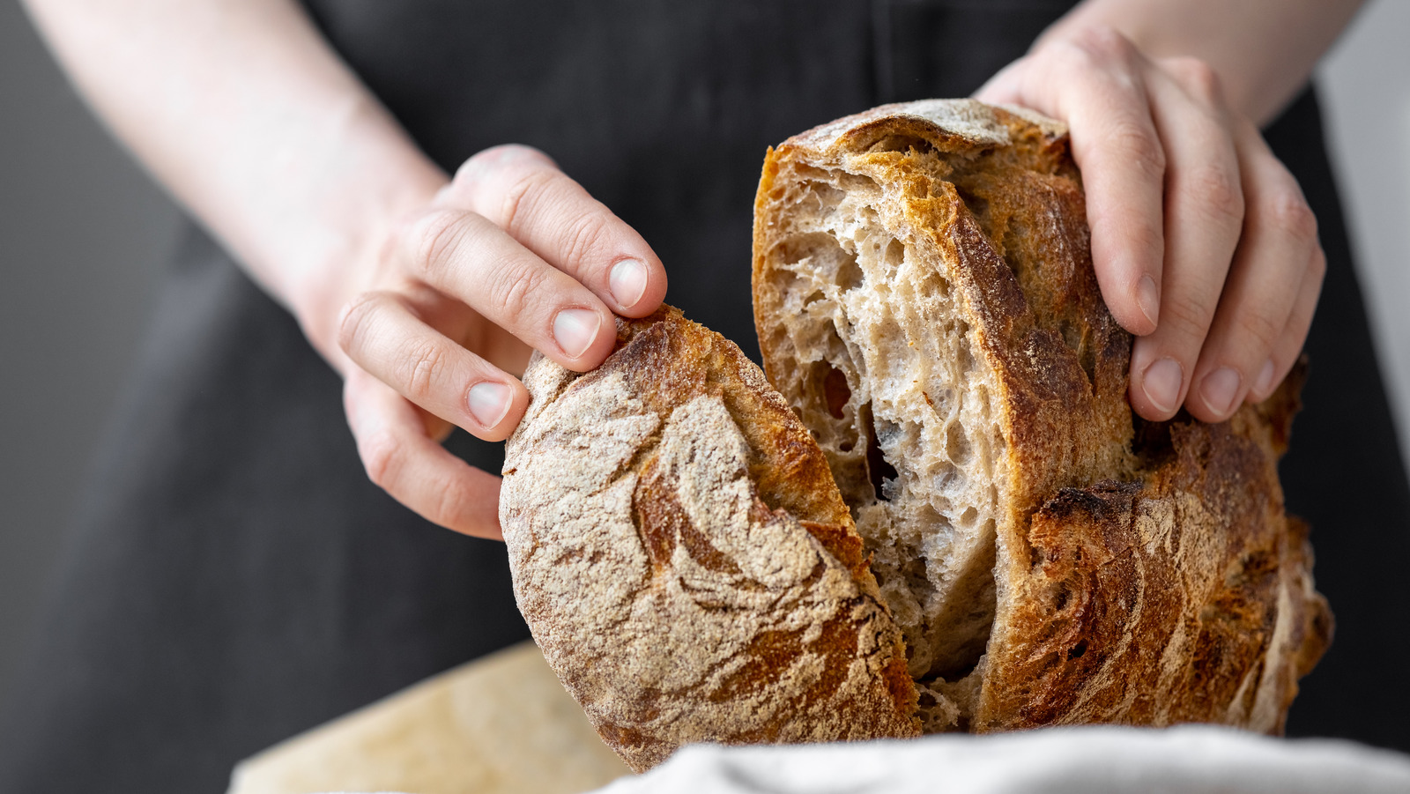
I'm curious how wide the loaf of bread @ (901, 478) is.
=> about 190 millimeters
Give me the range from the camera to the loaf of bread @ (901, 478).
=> about 340 millimeters
